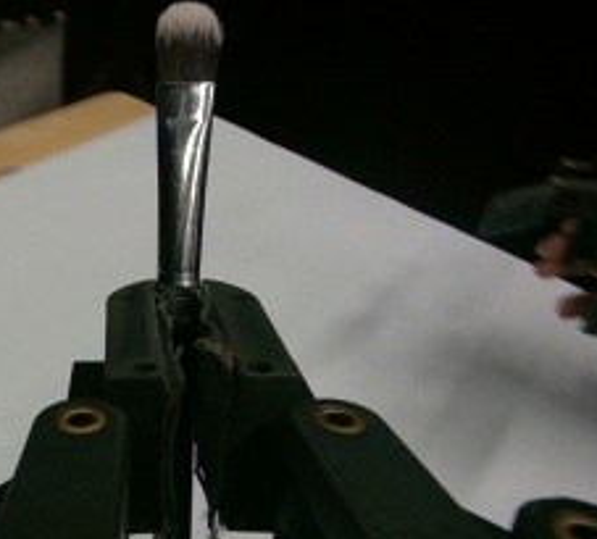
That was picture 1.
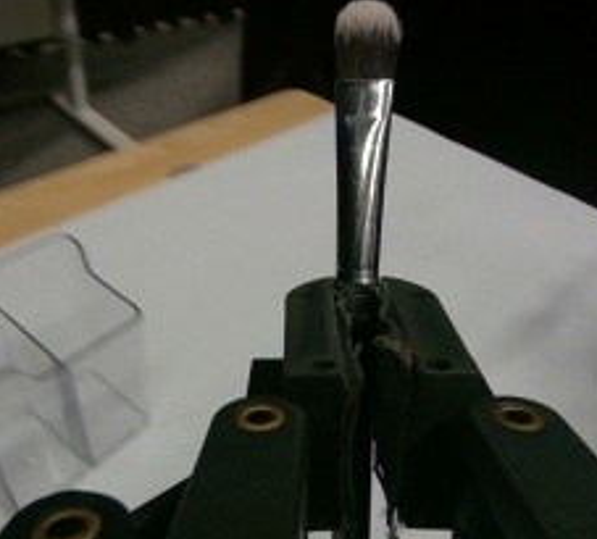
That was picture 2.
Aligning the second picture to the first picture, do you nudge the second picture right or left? left
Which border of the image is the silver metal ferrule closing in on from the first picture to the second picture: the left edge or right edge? right edge
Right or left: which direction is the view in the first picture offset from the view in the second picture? right
